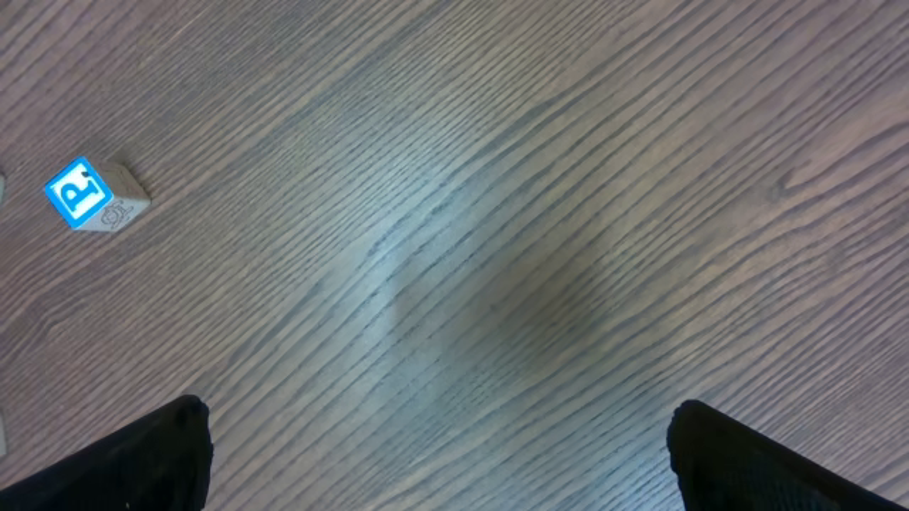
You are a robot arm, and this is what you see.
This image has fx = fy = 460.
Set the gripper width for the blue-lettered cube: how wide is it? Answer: Side to side, the width of the blue-lettered cube is about 4.2 centimeters.
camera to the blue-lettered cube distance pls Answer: The blue-lettered cube sits 24.9 centimeters from the camera.
